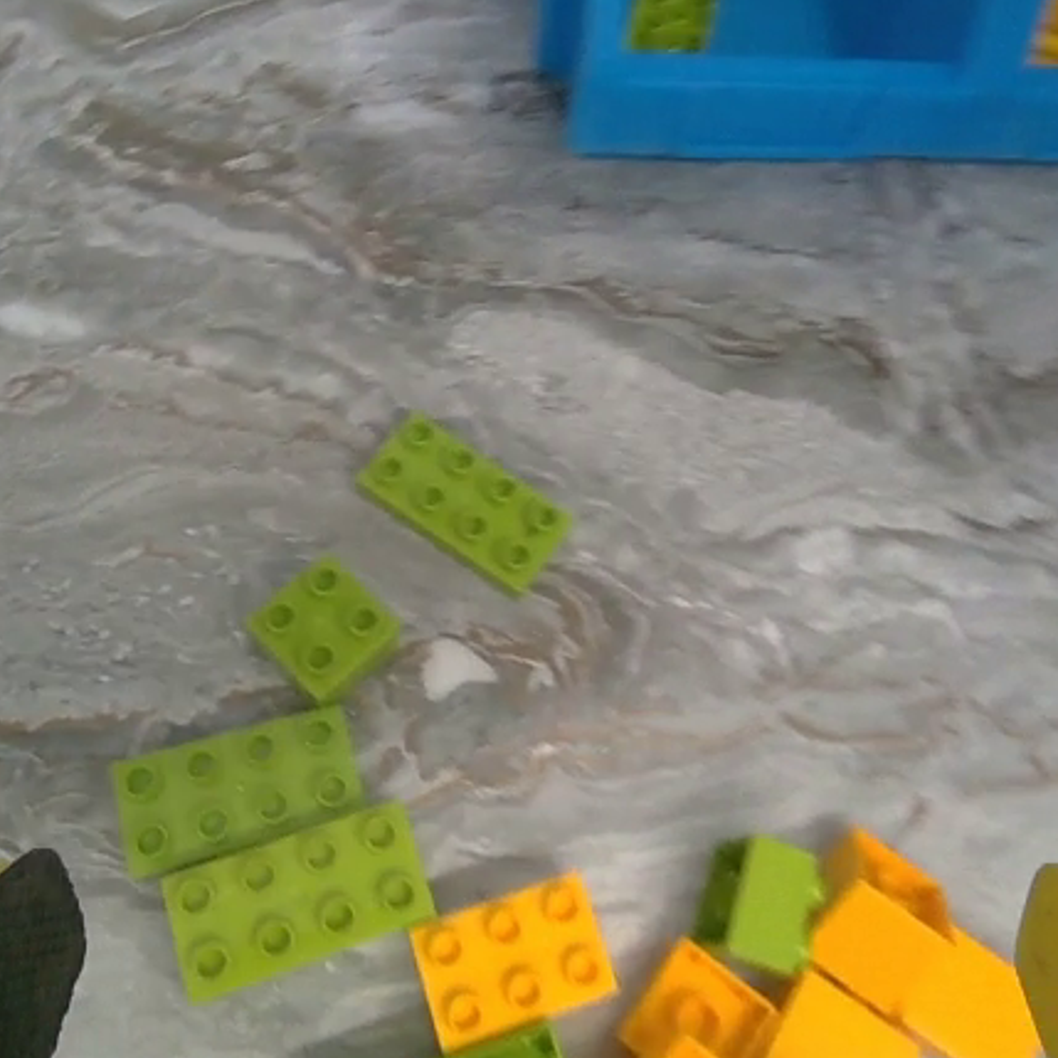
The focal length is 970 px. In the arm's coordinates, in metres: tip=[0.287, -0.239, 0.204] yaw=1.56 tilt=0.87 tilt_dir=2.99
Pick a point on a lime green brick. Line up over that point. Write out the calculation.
Lime green brick: pixel (427, 477)
Going straight down, the gripper lands at: (430, 955)
Error right in the image ≈ -0.007 m
Error up in the image ≈ 0.141 m
Image right, in the arm's axes = (cos(yaw), sin(yaw)) = (cos(1.56), sin(1.56)) = (0.011, 1.000)
Image up, in the arm's axes = (-sin(yaw), cos(yaw)) = (-1.000, 0.011)
Move = error right × image right + error up × image up = -0.007 × (0.011, 1.000) + 0.141 × (-1.000, 0.011) = (-0.141, -0.005) m
Goal = tip + move = (0.287, -0.239) + (-0.141, -0.005) = (0.146, -0.244) m
Length of the move = √((-0.141)² + (-0.005)²) = 0.141 m
Lined up before moving (within 0.02 m)? 0.141 ≥ 0.02, so no
